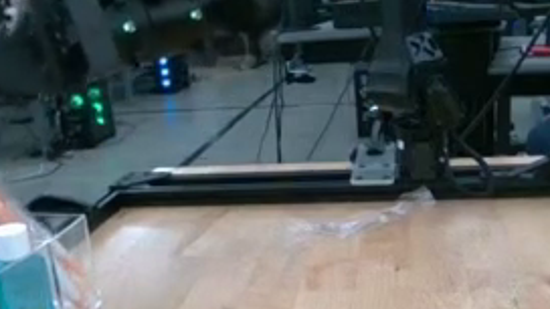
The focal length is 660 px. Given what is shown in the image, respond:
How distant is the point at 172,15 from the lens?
53.0cm

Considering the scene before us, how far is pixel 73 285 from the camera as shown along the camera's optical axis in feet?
1.82

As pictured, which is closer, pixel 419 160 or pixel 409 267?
pixel 409 267

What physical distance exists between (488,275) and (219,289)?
22.7 centimetres

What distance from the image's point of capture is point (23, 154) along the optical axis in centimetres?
456.5

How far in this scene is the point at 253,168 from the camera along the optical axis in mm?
882

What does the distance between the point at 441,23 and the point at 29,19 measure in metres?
0.98

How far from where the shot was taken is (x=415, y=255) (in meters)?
0.58

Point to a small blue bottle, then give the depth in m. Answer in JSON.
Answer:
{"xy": [21, 289], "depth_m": 0.447}

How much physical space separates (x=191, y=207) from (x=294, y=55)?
28.67 inches

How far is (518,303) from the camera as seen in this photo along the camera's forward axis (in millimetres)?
473

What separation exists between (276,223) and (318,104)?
2.704ft

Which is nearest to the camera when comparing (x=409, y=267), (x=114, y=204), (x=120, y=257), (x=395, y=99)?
(x=409, y=267)

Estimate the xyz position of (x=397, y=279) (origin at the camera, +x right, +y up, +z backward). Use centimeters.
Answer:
(10.3, -10.5, -53.5)

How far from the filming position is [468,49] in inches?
51.63

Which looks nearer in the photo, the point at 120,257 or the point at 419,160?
the point at 120,257

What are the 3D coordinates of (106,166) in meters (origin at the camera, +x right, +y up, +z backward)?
(-0.956, -0.081, -3.866)

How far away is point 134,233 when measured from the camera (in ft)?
2.34
